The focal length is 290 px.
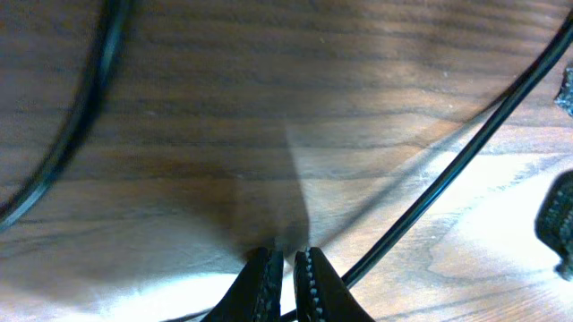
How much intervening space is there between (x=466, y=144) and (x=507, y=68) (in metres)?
0.030

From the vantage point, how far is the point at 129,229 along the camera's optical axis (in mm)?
78

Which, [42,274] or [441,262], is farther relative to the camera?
[441,262]

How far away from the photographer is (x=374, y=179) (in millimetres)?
103

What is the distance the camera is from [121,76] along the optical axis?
0.064 metres

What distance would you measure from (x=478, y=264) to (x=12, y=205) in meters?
0.189

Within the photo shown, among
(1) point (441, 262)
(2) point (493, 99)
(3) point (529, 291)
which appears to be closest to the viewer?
(2) point (493, 99)

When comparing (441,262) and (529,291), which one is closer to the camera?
(441,262)

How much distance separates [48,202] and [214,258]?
0.046 metres

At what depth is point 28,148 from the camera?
6.3 centimetres

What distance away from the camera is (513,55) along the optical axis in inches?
4.10

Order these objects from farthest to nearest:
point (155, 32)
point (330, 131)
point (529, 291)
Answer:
point (529, 291) → point (330, 131) → point (155, 32)

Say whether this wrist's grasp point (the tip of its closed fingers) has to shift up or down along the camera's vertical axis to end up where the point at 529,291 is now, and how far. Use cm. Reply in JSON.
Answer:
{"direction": "down", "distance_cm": 5.1}

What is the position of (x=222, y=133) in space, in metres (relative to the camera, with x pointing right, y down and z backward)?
(-0.017, -0.007, -0.077)

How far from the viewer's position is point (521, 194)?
14.1 centimetres

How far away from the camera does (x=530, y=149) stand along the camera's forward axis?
13.0 centimetres

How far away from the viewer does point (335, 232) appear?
0.106 m

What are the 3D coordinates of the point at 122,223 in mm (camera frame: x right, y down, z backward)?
(-44, 16, -76)

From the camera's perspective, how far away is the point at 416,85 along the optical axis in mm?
94

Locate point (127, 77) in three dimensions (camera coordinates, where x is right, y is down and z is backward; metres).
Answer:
(-0.036, -0.019, -0.064)

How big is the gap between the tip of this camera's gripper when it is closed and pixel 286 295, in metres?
0.019

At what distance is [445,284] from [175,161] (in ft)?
0.478

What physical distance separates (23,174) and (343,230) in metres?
0.093

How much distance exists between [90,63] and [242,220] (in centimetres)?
5.5

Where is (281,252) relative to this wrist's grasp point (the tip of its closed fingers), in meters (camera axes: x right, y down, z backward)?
(-0.001, -0.003, -0.003)

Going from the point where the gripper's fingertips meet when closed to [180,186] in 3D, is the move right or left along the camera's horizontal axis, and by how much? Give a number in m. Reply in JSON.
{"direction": "left", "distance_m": 0.028}

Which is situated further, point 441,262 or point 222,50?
point 441,262
